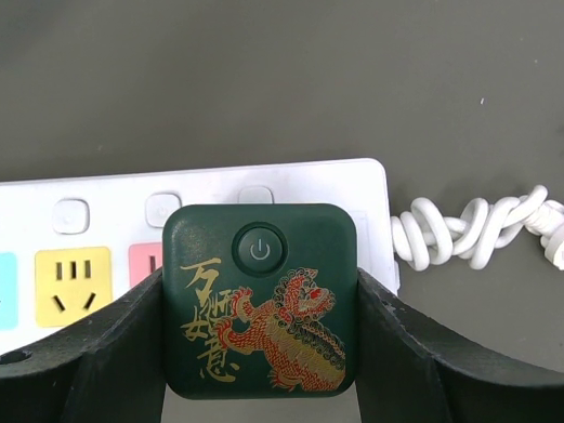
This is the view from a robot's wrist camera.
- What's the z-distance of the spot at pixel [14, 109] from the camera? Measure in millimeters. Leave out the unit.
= 220
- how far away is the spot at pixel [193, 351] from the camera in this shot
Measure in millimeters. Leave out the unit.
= 119
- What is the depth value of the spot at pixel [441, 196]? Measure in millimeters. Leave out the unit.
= 225
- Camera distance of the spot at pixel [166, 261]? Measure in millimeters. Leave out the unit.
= 121
